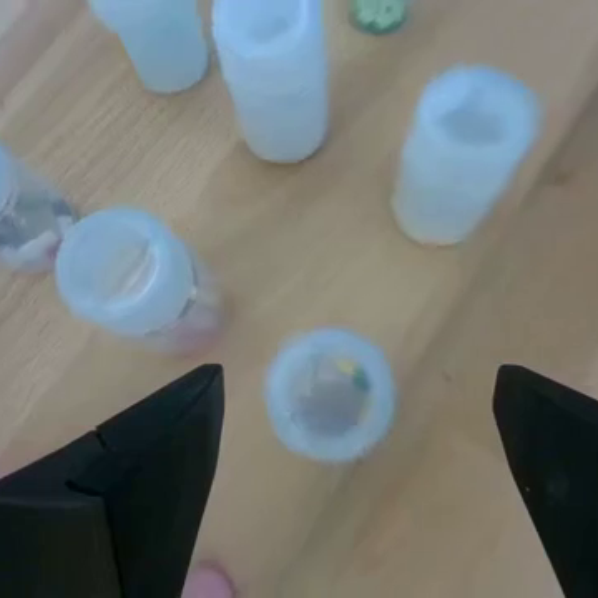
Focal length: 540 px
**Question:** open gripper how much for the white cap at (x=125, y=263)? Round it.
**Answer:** It's about 3 centimetres across.

